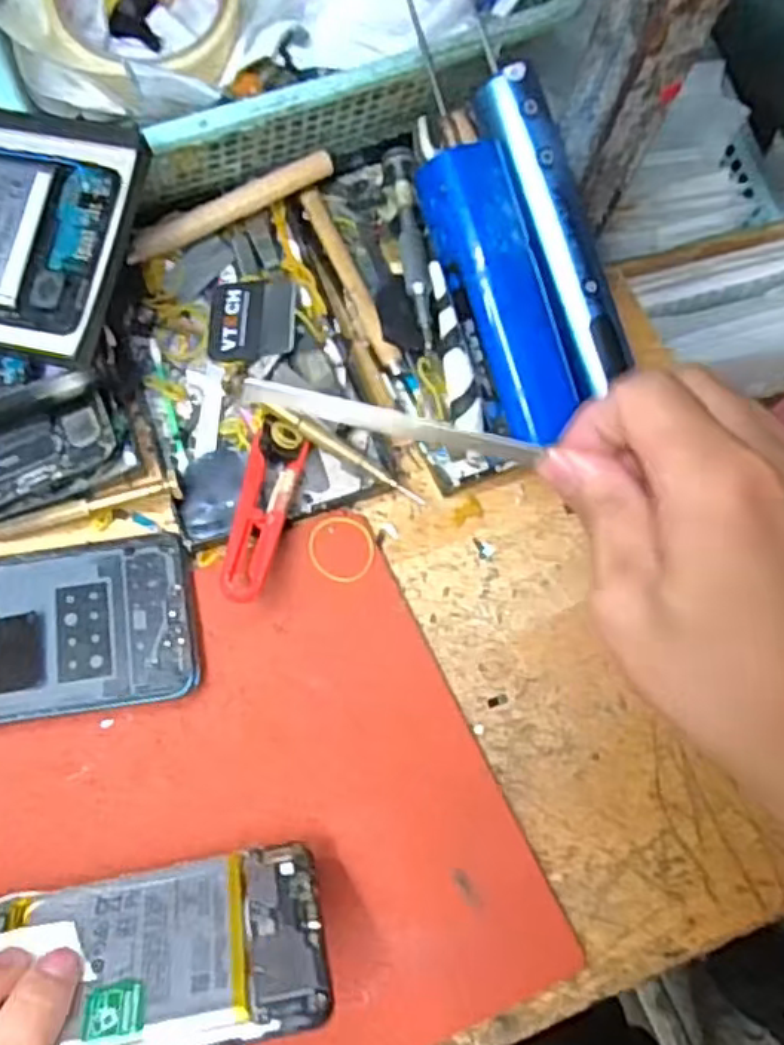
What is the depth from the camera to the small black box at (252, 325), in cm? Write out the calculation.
Opposite edges: (208, 320), (295, 320)
Real span across the view ≈ 4.1 cm
Apparent span = 295 − 208 = 87 px
Focal length ≈ 860 px
Distance = focal length × real span ÷ apparent span = 860 × 4.1 ÷ 87 = 40.5 cm
